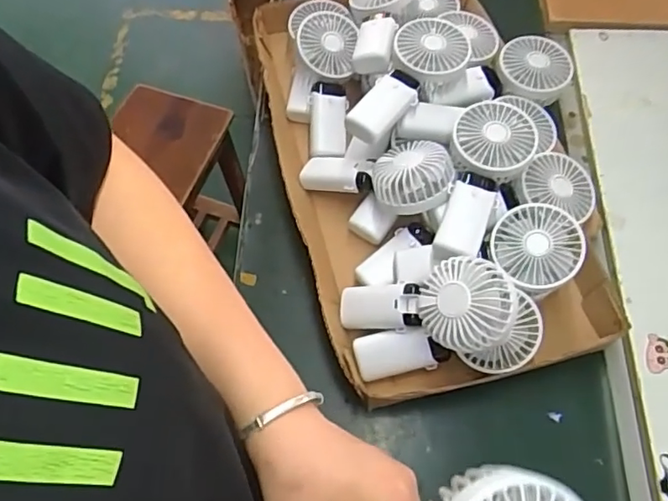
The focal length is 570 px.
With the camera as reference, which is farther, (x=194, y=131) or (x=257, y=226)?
(x=194, y=131)

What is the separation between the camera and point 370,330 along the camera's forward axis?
59.5cm

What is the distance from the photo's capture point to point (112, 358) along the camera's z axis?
8.07 inches

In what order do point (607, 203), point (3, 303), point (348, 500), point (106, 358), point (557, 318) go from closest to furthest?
point (3, 303)
point (106, 358)
point (348, 500)
point (557, 318)
point (607, 203)

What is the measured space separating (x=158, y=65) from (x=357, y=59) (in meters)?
1.35

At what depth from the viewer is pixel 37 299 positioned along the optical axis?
0.19 meters

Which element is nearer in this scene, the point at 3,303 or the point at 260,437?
the point at 3,303

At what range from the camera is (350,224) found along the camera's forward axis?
663mm

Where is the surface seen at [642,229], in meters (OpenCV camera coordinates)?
(0.344, -0.023, 0.635)

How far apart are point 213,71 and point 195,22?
0.15 m

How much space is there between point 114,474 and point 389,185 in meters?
0.45

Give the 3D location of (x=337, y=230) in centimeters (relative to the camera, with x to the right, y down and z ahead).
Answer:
(0.4, -2.3, 67.0)

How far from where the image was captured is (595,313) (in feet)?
1.90

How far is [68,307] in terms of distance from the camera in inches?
7.71

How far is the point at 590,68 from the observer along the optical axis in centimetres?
74.8

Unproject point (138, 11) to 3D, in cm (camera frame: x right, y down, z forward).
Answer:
(-60.8, -74.1, 176.8)

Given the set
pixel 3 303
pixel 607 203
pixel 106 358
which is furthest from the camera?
pixel 607 203

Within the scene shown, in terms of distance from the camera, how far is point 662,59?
747mm

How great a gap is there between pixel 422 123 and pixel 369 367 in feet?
0.92

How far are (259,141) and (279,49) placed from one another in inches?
6.74

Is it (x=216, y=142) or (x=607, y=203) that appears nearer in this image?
(x=607, y=203)

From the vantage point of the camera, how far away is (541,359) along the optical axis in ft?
1.81

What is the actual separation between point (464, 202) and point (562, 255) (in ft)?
0.36
